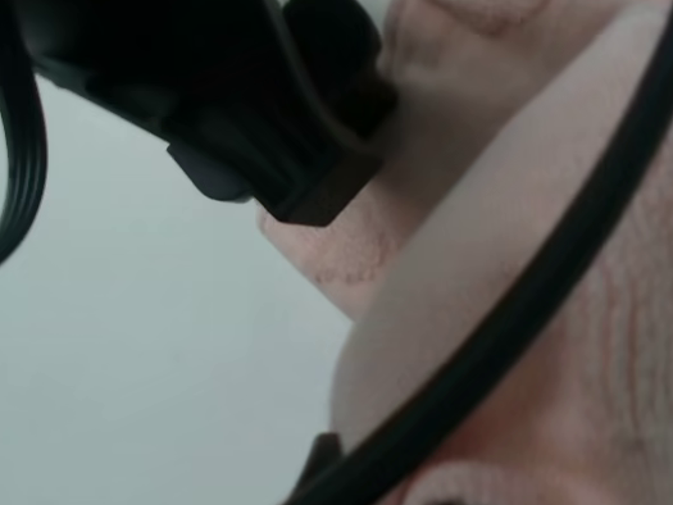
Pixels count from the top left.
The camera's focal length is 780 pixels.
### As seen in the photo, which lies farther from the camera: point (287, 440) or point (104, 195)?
Point (104, 195).

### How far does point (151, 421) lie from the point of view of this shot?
0.278 m.

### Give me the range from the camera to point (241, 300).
0.255 m.

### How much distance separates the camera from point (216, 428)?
0.261 m.

